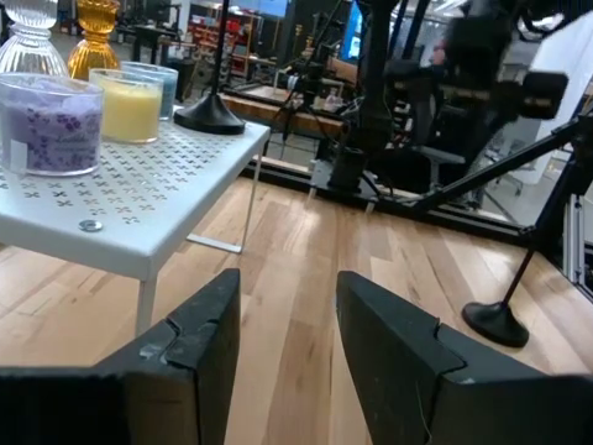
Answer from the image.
Right now, the stand near column 135, row 220 is 10.5 cm from the gripper tips.
